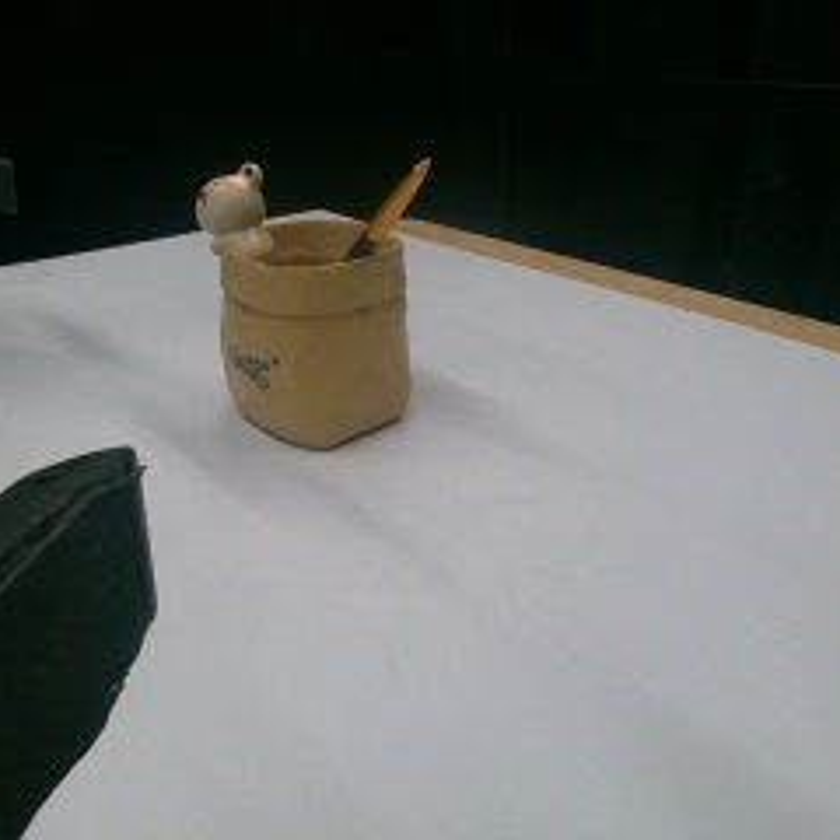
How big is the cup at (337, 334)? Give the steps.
Actual size ≈ 7.5 cm
Endpoints: (222, 334), (404, 334)
Size in the image = 404 - 222 = 182 px
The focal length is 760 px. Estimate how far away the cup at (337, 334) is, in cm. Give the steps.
Depth = focal length × actual size / size in the image = 760 × 7.5 / 182 = 31.3 cm
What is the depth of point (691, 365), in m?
0.388
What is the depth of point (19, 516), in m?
0.066
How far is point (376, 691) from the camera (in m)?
0.199
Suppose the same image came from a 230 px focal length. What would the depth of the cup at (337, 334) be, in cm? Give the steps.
Depth = focal length × actual size / size in the image = 230 × 7.5 / 182 = 9.5 cm
